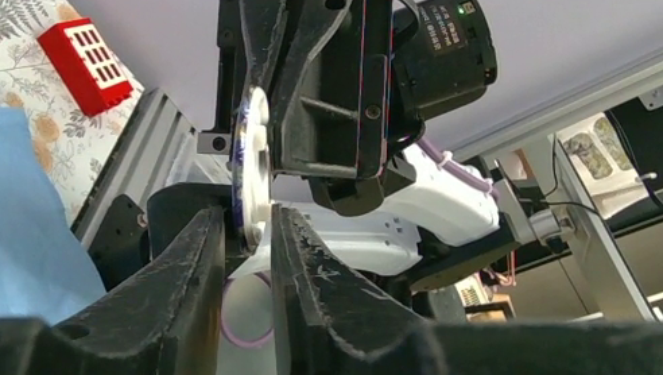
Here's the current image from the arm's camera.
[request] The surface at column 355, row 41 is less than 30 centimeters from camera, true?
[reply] Yep.
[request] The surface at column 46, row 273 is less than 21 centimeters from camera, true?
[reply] Nope.
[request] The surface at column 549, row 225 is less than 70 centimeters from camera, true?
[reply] Nope.
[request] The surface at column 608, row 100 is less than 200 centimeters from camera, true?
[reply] Yep.
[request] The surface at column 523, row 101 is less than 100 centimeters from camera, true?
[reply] Yep.
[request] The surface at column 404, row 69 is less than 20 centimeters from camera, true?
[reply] Nope.
